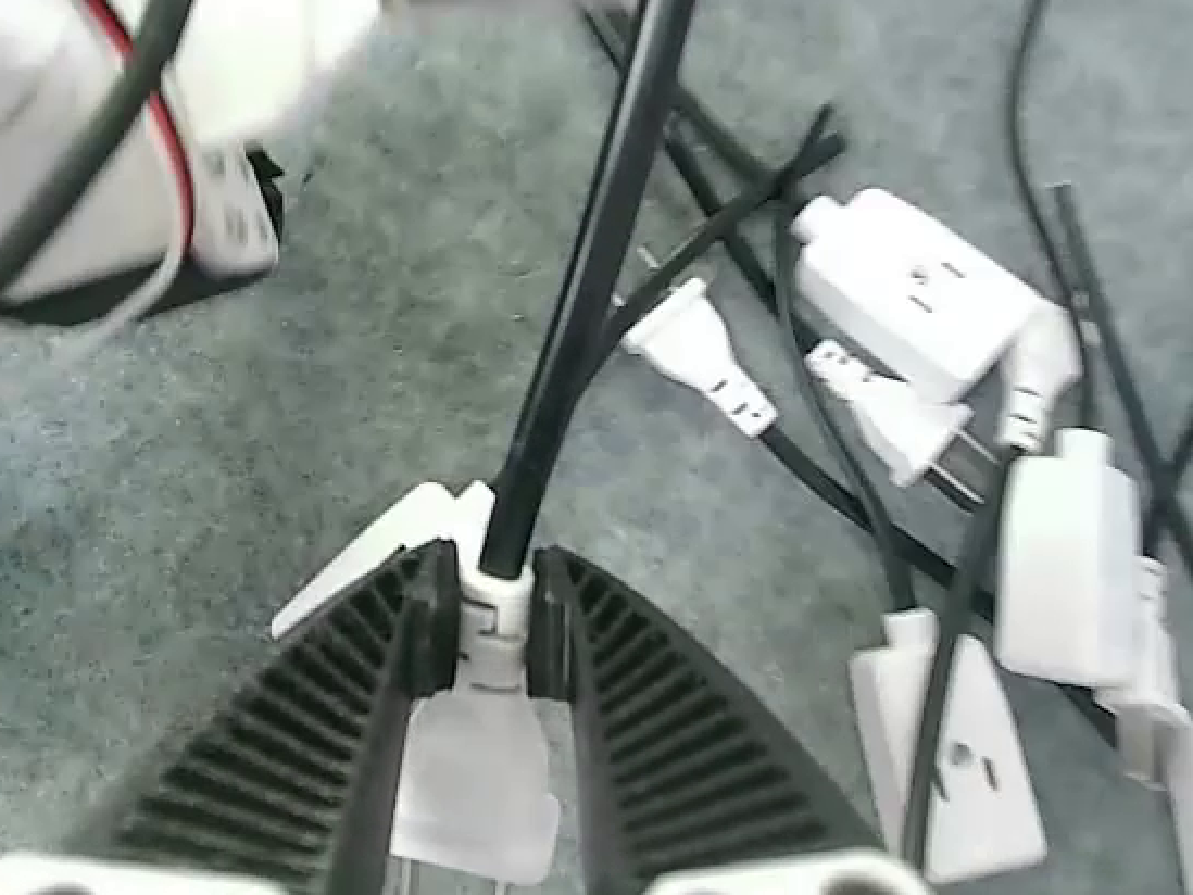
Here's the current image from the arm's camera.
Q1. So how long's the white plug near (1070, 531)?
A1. 0.058 metres

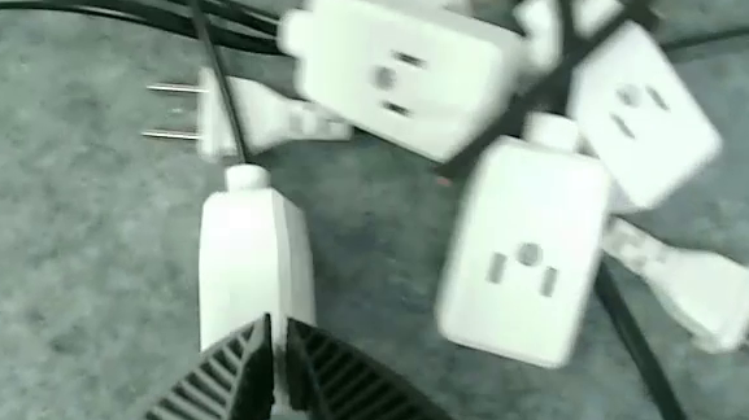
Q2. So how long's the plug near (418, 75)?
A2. 0.059 metres

